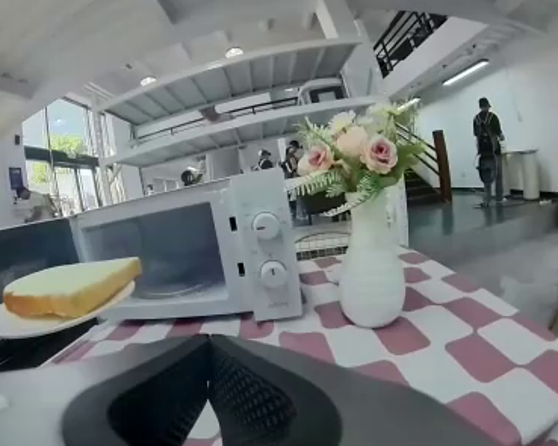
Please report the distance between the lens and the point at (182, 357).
0.08 m

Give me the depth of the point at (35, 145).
2.71 m

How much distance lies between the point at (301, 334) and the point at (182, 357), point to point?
0.30 m

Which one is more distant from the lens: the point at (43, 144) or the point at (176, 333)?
the point at (43, 144)

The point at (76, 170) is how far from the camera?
3.83 m

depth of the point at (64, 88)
1.57 m

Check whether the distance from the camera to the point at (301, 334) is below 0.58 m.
yes

